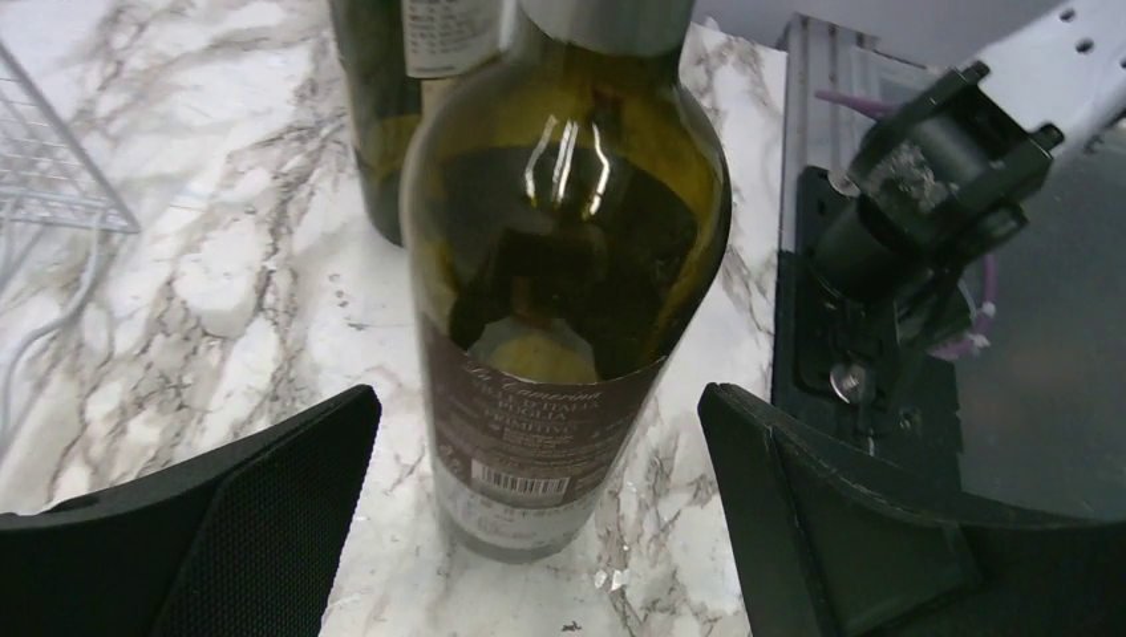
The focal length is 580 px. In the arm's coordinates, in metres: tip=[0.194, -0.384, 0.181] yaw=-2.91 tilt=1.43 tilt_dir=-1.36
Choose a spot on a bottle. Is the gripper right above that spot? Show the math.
Bottle: pixel (568, 189)
Where the gripper would land: (540, 398)
Gap right in the image: about -0.004 m
Gap up in the image: about 0.011 m
Image right, in the arm's axes = (cos(yaw), sin(yaw)) = (cos(-2.91), sin(-2.91)) = (-0.973, -0.230)
Image up, in the arm's axes = (-sin(yaw), cos(yaw)) = (0.230, -0.973)
Move = gap right * image right + gap up * image up = -0.004 * (-0.973, -0.230) + 0.011 * (0.230, -0.973) = (0.006, -0.010) m
Goal = tip + move = (0.194, -0.384) + (0.006, -0.010) = (0.200, -0.394) m
Length of the move = sqrt(0.006^2 + (-0.010)^2) = 0.012 m
Lined up (within 0.02 m)? 0.012 < 0.02, so yes
